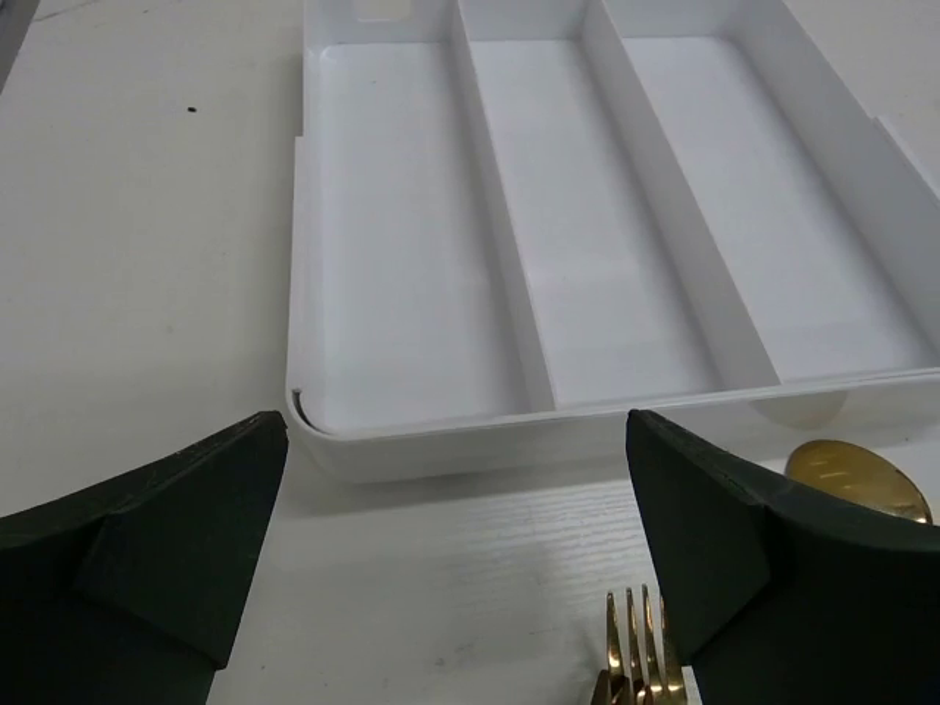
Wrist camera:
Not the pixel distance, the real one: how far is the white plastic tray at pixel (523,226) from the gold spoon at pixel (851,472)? Estimated: 16.3 centimeters.
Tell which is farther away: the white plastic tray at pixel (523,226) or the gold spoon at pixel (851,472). The white plastic tray is further away.
